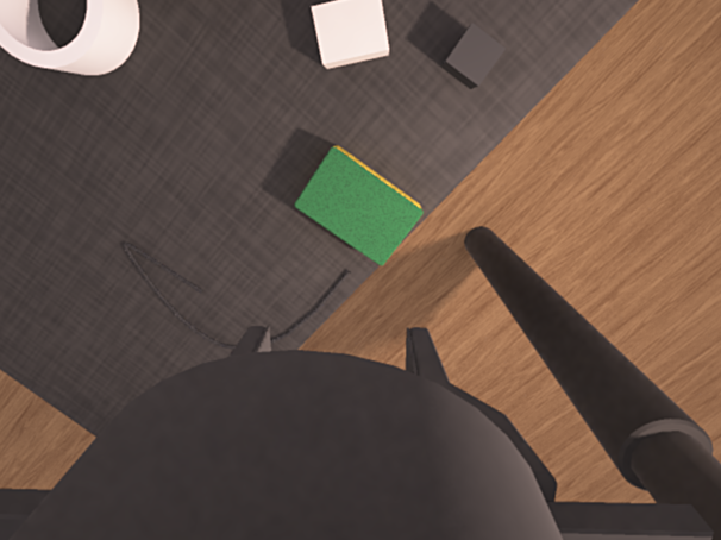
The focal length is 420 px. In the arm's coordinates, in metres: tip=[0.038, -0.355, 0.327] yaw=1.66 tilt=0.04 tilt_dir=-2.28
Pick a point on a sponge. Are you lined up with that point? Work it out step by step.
Sponge: pixel (358, 206)
Spot straight below the gripper: (365, 208)
Error right in the image ≈ -0.006 m
Error up in the image ≈ 0.002 m
Image right, in the arm's axes = (cos(yaw), sin(yaw)) = (cos(1.66), sin(1.66)) = (-0.089, 0.996)
Image up, in the arm's axes = (-sin(yaw), cos(yaw)) = (-0.996, -0.089)
Move = error right × image right + error up × image up = -0.006 × (-0.089, 0.996) + 0.002 × (-0.996, -0.089) = (-0.001, -0.006) m
Target = tip + move = (0.038, -0.355) + (-0.001, -0.006) = (0.037, -0.361) m
Length of the move = √((-0.001)² + (-0.006)²) = 0.006 m
Lined up (within 0.02 m)? 0.006 < 0.02, so yes
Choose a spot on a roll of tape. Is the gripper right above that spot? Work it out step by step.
Roll of tape: pixel (14, 0)
Spot straight below the gripper: (365, 208)
Error right in the image ≈ -0.277 m
Error up in the image ≈ 0.165 m
Image right, in the arm's axes = (cos(yaw), sin(yaw)) = (cos(1.66), sin(1.66)) = (-0.089, 0.996)
Image up, in the arm's axes = (-sin(yaw), cos(yaw)) = (-0.996, -0.089)
Move = error right × image right + error up × image up = -0.277 × (-0.089, 0.996) + 0.165 × (-0.996, -0.089) = (-0.140, -0.291) m
Target = tip + move = (0.038, -0.355) + (-0.140, -0.291) = (-0.102, -0.646) m
Length of the move = √((-0.140)² + (-0.291)²) = 0.323 m
Lined up (within 0.02 m)? 0.323 ≥ 0.02, so no
